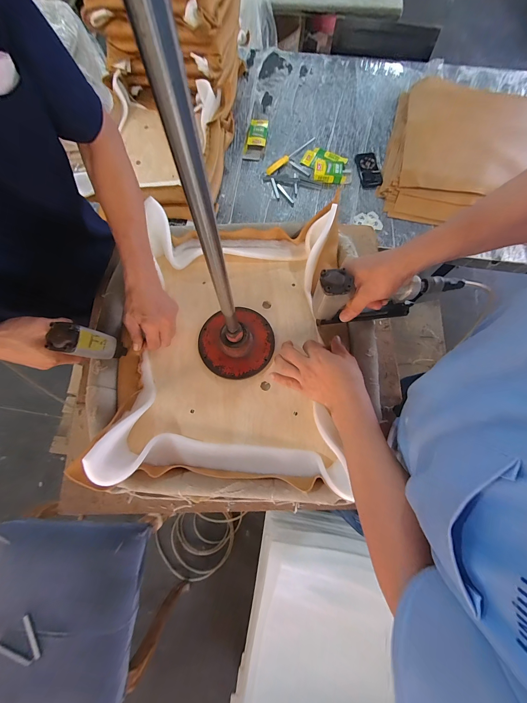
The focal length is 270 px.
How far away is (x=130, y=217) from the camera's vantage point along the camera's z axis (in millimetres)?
438

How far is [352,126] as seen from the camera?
3.804 feet

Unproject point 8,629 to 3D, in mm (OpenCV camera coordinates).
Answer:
(-629, 687, 670)

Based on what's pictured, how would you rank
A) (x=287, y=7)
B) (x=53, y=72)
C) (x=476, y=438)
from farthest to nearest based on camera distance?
1. (x=287, y=7)
2. (x=53, y=72)
3. (x=476, y=438)

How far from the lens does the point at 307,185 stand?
1066mm

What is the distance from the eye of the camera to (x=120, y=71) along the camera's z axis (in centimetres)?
96.6

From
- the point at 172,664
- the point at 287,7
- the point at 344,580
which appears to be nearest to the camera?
the point at 344,580

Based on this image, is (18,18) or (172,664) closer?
(18,18)

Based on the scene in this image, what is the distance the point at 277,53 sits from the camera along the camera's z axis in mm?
1254

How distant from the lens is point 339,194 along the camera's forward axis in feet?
3.450

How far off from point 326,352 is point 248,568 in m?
1.438

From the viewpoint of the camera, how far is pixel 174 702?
123.5cm

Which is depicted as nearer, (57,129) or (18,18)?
(18,18)

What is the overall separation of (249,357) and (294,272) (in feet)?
0.725

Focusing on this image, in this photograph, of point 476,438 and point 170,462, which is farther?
point 170,462

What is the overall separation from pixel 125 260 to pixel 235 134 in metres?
1.030

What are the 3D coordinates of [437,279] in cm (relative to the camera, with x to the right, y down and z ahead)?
(29.2, -12.0, 45.4)

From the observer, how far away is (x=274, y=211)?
1037 millimetres

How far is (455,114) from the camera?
105.8 cm

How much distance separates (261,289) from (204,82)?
896mm

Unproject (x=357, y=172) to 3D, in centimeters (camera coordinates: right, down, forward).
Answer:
(37.5, -71.3, 108.0)

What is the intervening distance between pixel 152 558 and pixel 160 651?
34.6 centimetres

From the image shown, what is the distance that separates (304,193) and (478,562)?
3.820 feet
